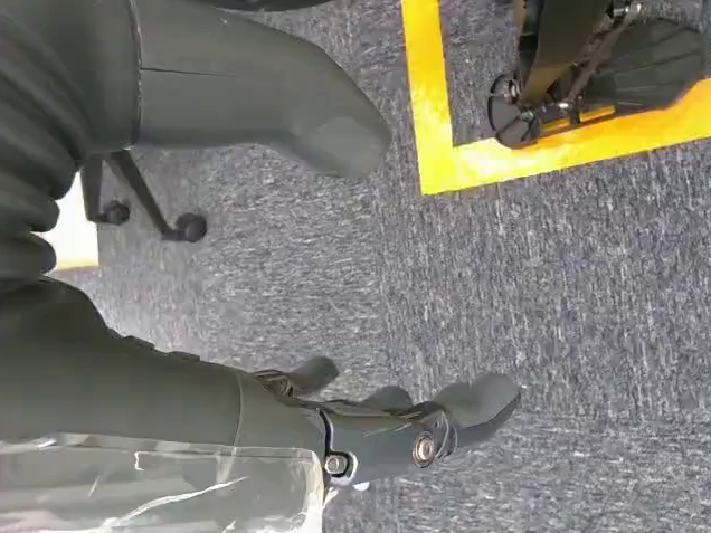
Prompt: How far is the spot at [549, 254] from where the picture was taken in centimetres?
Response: 63.4cm

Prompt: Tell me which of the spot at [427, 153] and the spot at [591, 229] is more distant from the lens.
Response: The spot at [427, 153]

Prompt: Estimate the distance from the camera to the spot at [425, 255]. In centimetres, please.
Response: 76.2cm

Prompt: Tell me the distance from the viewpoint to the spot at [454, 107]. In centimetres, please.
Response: 71.8cm

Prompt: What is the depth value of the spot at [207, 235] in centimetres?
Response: 113.2cm

